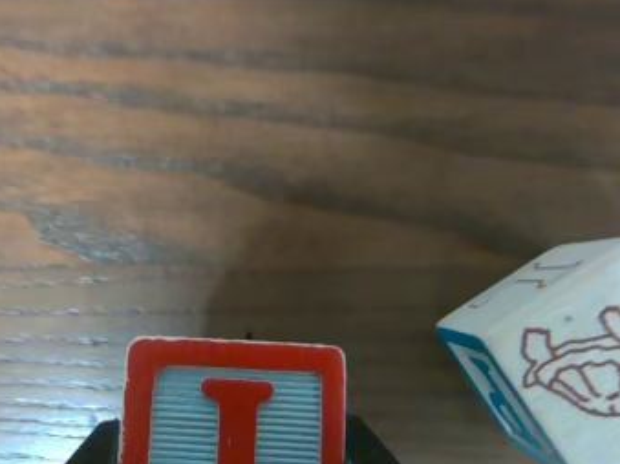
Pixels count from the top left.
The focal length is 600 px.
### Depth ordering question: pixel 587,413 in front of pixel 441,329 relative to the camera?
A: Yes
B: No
A

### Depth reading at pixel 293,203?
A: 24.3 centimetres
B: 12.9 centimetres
B

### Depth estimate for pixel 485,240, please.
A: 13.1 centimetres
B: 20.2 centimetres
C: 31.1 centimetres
A

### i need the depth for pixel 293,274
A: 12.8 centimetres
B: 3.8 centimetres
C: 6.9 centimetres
A

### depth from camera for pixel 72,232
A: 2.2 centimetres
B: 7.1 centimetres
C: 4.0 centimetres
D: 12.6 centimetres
D

